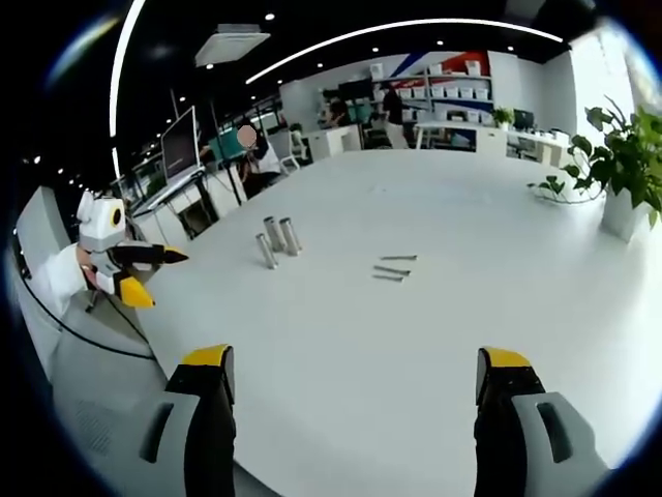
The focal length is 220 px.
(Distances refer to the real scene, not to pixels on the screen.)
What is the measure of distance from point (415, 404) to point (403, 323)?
0.302 feet

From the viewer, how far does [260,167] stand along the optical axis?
2217mm

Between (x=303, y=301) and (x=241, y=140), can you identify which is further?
(x=241, y=140)

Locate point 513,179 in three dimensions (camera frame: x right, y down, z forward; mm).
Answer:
(525, -230, 506)

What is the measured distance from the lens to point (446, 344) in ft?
0.628

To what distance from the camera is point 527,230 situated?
0.305m

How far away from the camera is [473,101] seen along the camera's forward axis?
132.97 inches

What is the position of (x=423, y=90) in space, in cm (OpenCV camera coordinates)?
(183.3, -376.1, 381.3)

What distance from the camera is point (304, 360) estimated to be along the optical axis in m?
0.208

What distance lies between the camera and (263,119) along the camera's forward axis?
4.456m

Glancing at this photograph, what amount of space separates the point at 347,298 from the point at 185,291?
1.058 feet

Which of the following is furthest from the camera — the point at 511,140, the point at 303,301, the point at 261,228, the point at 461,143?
the point at 461,143

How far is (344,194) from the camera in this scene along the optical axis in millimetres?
571

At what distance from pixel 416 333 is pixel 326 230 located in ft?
0.895

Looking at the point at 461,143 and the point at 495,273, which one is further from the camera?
the point at 461,143

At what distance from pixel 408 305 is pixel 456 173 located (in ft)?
1.770

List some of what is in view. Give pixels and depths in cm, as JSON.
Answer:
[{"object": "metal pins", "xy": [277, 238], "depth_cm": 38.1}]

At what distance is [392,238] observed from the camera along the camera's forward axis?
360 mm
